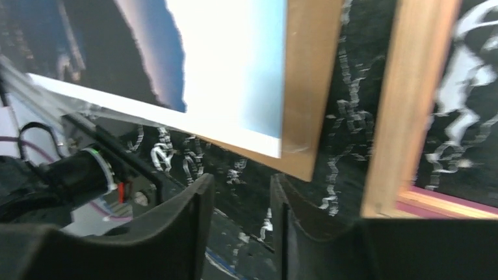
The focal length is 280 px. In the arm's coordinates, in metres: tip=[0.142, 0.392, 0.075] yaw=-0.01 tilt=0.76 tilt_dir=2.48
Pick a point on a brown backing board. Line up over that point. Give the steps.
Brown backing board: pixel (314, 3)
Spot straight below the gripper: (294, 142)
Gap right in the picture ≈ 0.007 m
Gap up in the picture ≈ 0.085 m
Picture right, in the arm's axes = (cos(yaw), sin(yaw)) = (cos(-0.01), sin(-0.01)) = (1.000, -0.010)
Picture up, in the arm's axes = (-sin(yaw), cos(yaw)) = (0.010, 1.000)
Move = gap right × picture right + gap up × picture up = 0.007 × (1.000, -0.010) + 0.085 × (0.010, 1.000) = (0.008, 0.085) m
New position = tip + move = (0.142, 0.392) + (0.008, 0.085) = (0.150, 0.477) m
Length of the move = √(0.008² + 0.085²) = 0.085 m
Lined up before the move (within 0.02 m)? 0.085 ≥ 0.02, so no
